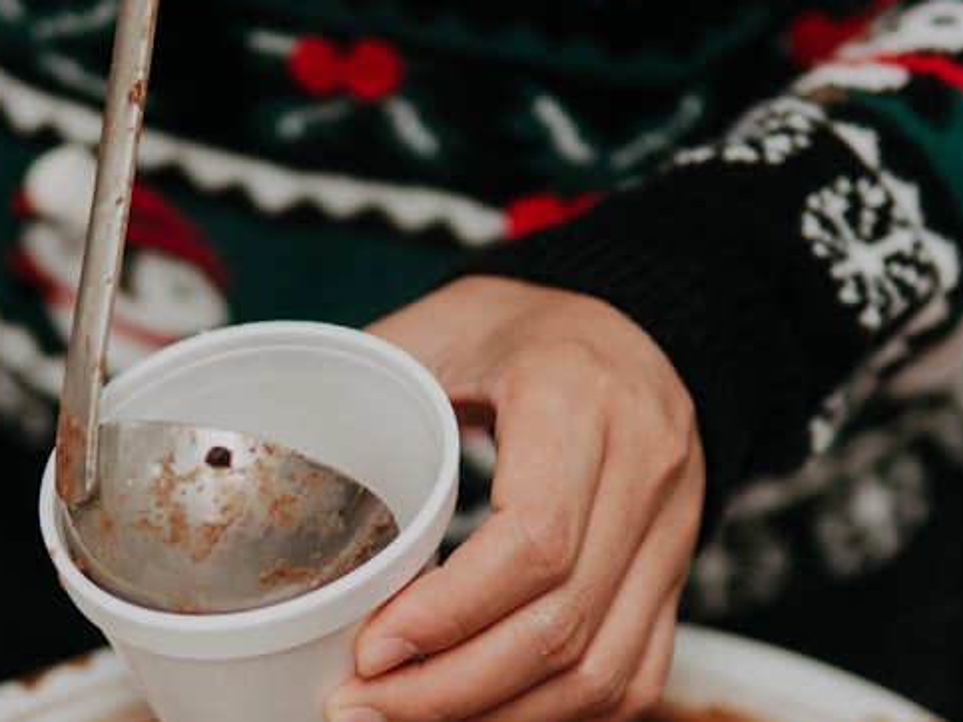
3D distance between the spot at pixel (x=808, y=318) and the ladle bowl seen at (x=218, y=519) (centimetres) ... 17.1
spatial distance the spot at pixel (x=353, y=679) to the white styrofoam cup seen at (x=302, y=637) (centimetres) ... 2.8
true distance the spot at pixel (x=750, y=210) to the spot at pixel (x=188, y=657) (centimetres) ... 20.1
the ladle bowl depth (centimetres) ... 68.4
farther object (the white styrofoam cup | the spot at pixel (x=808, y=318)) ... spot at pixel (x=808, y=318)
depth of the spot at pixel (x=188, y=657) (centimetres) ... 65.4
